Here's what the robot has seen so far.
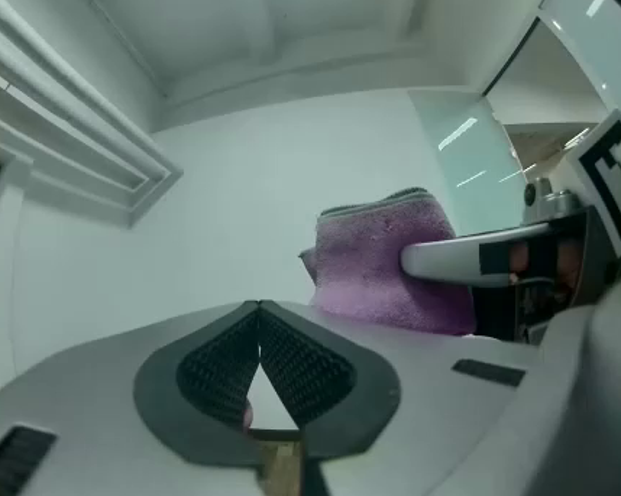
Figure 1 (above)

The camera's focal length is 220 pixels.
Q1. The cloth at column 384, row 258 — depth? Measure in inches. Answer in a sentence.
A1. It's about 7.3 inches away.

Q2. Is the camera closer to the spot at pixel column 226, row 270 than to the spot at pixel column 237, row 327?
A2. no

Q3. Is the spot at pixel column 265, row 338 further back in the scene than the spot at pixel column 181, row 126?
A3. no

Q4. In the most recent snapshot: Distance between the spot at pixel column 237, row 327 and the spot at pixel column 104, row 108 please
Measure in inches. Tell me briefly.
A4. Somewhere around 48.6 inches.

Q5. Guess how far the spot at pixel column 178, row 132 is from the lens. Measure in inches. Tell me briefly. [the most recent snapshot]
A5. Close to 55.7 inches.

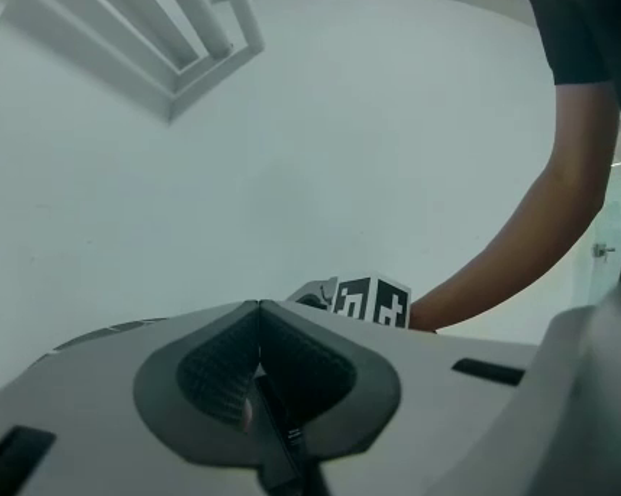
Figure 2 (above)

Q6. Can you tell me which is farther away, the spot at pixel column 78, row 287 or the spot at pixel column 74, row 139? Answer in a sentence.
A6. It would be the spot at pixel column 78, row 287.

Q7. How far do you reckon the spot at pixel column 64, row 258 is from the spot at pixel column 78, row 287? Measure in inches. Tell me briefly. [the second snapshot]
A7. roughly 5.0 inches

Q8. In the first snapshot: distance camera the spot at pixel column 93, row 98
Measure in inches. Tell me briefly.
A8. 20.1 inches, roughly.

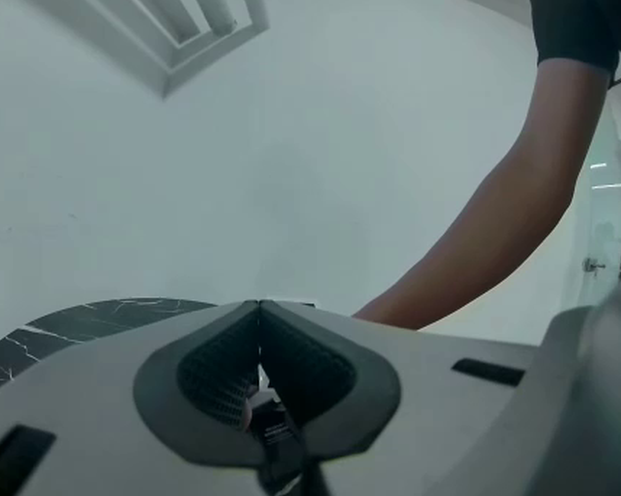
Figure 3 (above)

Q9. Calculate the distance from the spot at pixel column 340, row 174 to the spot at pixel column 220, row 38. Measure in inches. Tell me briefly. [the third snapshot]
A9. Approximately 37.4 inches.

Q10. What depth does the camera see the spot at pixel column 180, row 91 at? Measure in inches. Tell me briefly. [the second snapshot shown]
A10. 33.0 inches from the camera.

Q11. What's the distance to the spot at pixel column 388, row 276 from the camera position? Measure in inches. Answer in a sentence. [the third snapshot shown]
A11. It's about 37.0 inches away.

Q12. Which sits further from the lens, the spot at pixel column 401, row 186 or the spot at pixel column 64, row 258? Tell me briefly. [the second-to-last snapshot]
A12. Looks like the spot at pixel column 401, row 186.

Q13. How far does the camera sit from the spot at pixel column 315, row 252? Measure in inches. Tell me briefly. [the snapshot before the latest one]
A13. Estimated at 37.2 inches.

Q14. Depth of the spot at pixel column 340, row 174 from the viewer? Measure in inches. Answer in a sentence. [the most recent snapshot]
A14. It's roughly 34.0 inches from the lens.

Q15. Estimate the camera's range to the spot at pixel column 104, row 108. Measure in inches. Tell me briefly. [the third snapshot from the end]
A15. Depth: 23.1 inches.

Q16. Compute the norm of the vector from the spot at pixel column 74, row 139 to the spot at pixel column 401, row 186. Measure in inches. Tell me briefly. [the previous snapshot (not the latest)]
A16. 50.3 inches or so.

